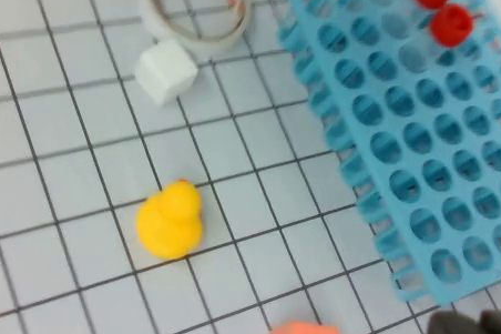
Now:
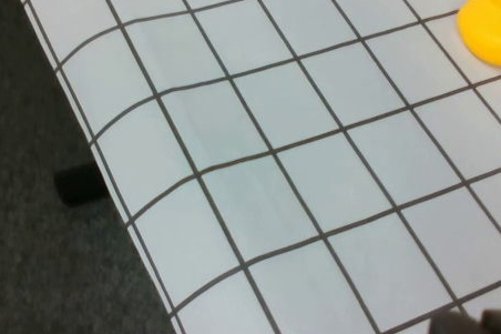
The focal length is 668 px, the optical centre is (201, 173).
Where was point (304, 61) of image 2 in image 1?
[1, 242]
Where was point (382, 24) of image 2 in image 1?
[79, 209]
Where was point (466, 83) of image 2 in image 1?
[131, 270]
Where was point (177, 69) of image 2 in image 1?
out of view
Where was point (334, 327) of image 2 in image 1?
out of view
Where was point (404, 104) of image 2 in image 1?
[75, 287]
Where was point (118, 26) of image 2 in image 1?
out of view
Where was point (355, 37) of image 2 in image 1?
[52, 220]
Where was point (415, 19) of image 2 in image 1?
[107, 205]
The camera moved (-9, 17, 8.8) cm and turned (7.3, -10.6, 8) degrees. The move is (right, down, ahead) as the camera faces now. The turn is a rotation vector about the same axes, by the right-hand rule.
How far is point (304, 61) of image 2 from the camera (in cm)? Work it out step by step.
Match in image 1: (1, 242)
Lens distortion: small
Without the rotation = (1, 242) rotated by (-7.3, 10.6, -8) degrees = (144, 344)
Shift in y = 344 - 61 = 283 px
Pixels from centre = 344 - 173 = 171 px
Depth = (focal length * move down - pixels from centre * move ahead) / shift = (668 * 17 - 171 * 8.8) / 283 = (11356 - 1504.8) / 283 = 9851.2 / 283 = 34.8 cm
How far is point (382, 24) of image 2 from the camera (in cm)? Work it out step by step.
Match in image 1: (79, 209)
Lens distortion: small
Without the rotation = (79, 209) rotated by (-7.3, 10.6, -8) degrees = (215, 302)
Shift in y = 302 - 24 = 278 px
Pixels from centre = 302 - 173 = 129 px
Depth = (focal length * move down - pixels from centre * move ahead) / shift = (668 * 17 - 129 * 8.8) / 278 = (11356 - 1135.2) / 278 = 10220.8 / 278 = 36.8 cm
